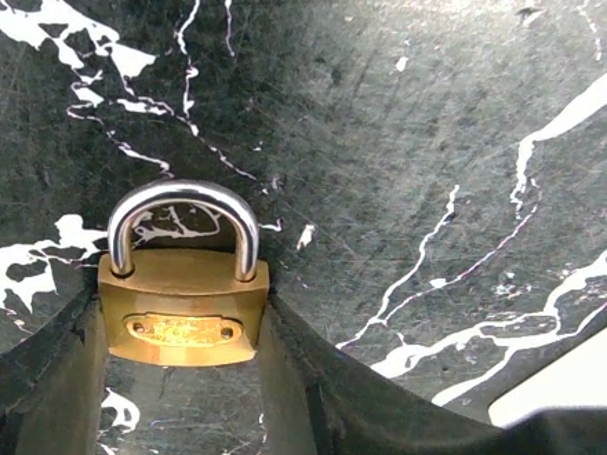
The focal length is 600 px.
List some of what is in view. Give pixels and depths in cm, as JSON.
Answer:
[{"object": "small brass padlock", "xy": [182, 319], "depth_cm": 13.1}]

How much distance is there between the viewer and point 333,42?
0.097 m

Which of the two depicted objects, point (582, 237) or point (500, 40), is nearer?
point (500, 40)

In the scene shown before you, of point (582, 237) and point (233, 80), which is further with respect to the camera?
point (582, 237)

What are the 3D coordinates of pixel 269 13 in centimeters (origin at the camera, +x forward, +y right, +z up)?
(9.2, -0.5, 3.3)

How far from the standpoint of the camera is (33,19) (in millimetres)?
86

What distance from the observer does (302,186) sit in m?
0.120

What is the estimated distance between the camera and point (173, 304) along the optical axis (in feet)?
0.418

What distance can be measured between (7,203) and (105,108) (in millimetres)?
33

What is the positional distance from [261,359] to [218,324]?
22mm

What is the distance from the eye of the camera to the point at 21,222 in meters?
0.119

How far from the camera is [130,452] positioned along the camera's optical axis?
214 mm

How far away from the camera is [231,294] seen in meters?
0.128

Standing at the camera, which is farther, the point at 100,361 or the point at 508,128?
the point at 100,361

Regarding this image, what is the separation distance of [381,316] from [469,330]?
25 millimetres

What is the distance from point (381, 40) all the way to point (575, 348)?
0.117m

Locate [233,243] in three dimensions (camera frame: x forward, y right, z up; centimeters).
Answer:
(13.0, -1.5, -0.3)

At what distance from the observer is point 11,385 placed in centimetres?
8.0
